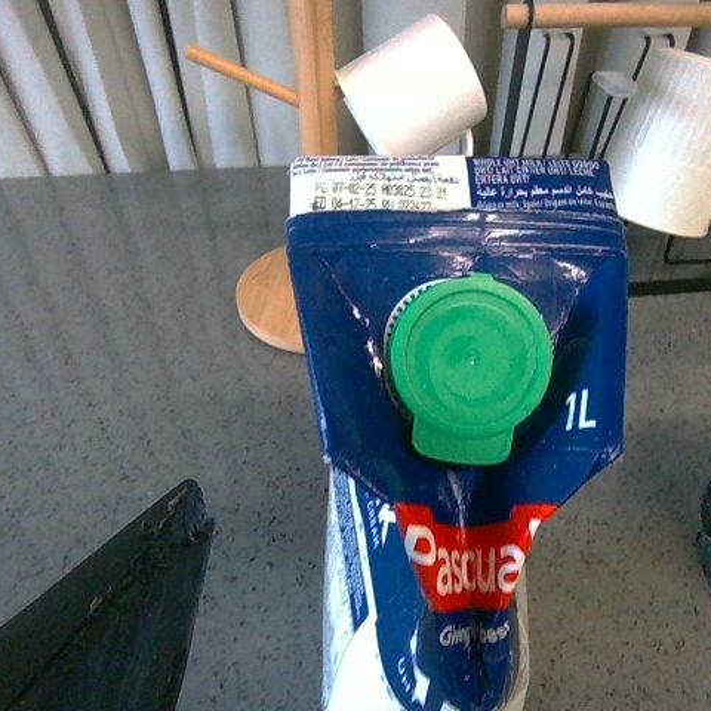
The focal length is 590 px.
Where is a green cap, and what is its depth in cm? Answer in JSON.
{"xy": [470, 348], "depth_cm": 10.3}
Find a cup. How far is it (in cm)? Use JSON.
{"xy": [691, 122], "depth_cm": 33.9}
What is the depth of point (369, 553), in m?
0.153
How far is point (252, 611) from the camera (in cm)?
25.5
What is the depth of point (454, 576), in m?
0.102
